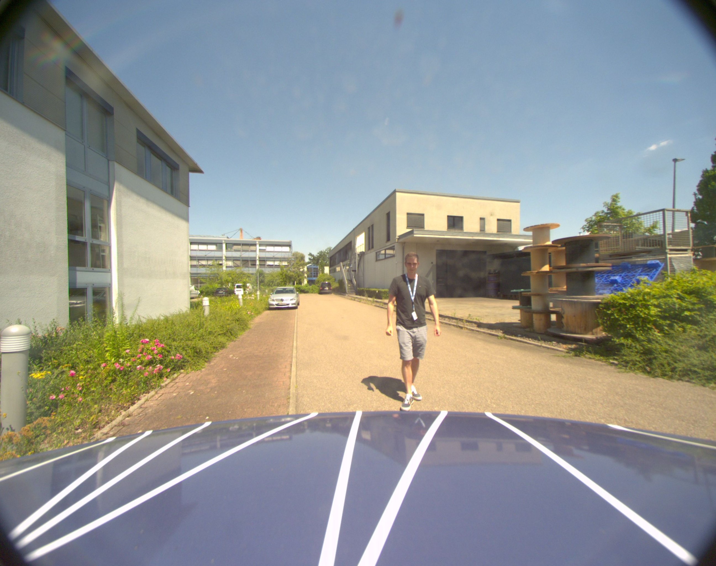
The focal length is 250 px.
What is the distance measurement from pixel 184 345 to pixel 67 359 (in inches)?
59.1

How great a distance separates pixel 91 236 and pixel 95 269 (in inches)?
46.7

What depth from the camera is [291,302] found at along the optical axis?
613 inches

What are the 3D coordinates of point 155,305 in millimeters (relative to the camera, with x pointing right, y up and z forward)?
(-9618, -932, 11831)

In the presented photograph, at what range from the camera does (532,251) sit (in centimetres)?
648

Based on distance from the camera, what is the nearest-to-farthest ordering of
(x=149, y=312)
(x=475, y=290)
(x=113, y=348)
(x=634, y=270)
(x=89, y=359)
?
(x=113, y=348), (x=89, y=359), (x=634, y=270), (x=149, y=312), (x=475, y=290)

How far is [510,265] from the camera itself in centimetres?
1955

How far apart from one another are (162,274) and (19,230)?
6216 millimetres

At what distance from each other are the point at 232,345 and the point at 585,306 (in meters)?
8.31

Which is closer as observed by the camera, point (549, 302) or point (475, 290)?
point (549, 302)

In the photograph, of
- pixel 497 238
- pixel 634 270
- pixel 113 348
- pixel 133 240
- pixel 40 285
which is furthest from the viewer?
pixel 497 238

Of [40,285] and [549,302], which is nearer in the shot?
[549,302]

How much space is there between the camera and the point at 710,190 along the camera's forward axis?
1280cm

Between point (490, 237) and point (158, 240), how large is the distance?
2125 cm

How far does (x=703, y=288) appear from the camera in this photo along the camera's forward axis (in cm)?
427

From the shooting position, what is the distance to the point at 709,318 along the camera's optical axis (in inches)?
165

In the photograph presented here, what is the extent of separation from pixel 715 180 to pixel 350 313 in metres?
19.7

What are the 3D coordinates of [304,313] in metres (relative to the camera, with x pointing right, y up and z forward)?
(-3.10, -1.58, 14.27)

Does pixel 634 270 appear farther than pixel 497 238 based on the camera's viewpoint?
No

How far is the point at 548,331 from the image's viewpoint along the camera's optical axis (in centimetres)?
648

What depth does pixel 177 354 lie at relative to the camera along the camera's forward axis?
4.64 m

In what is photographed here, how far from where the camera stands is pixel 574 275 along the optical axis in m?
5.40

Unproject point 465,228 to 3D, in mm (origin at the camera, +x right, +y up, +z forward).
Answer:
(9395, 5029, 22328)
